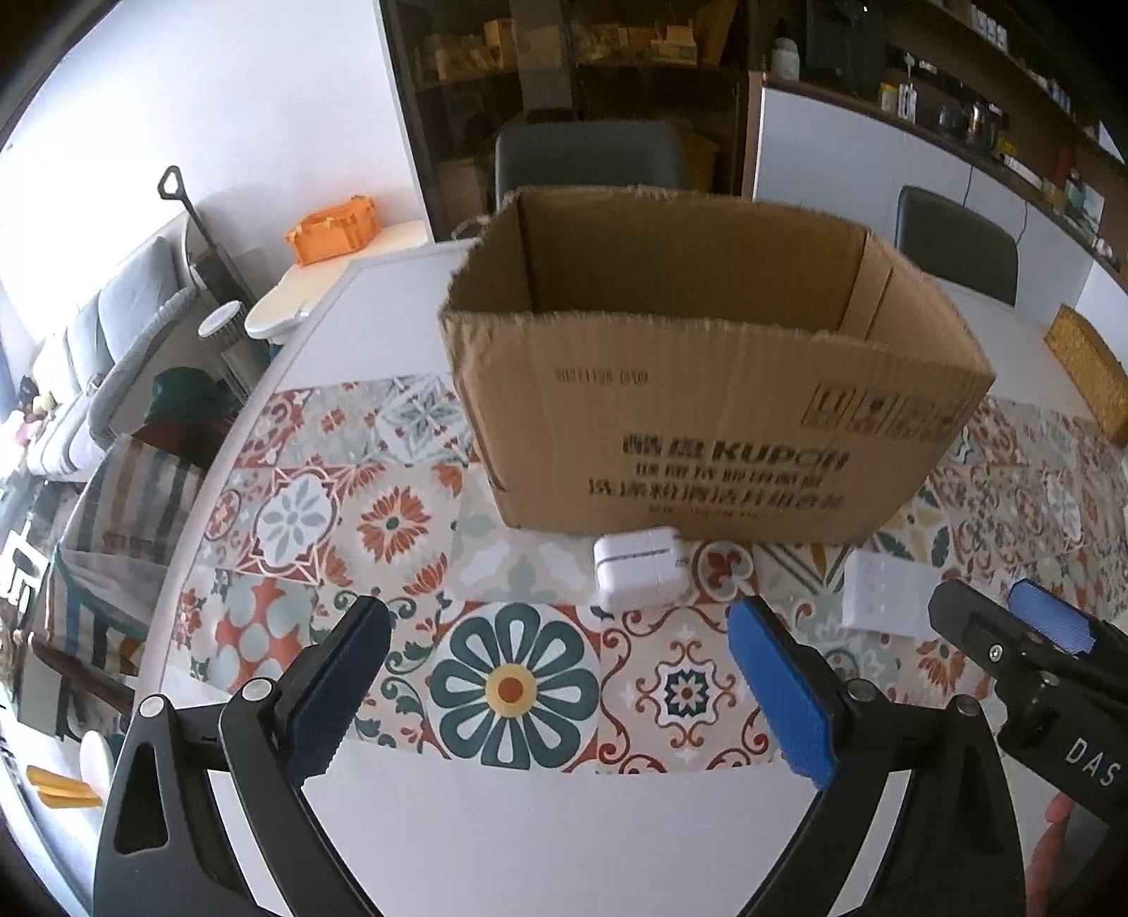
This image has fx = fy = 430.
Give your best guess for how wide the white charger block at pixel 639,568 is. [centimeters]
4.3 centimetres

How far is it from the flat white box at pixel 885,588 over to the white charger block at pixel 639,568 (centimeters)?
15.6 centimetres

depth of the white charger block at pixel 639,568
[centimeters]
19.4 centimetres

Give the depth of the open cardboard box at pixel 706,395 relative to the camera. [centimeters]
15.0 centimetres

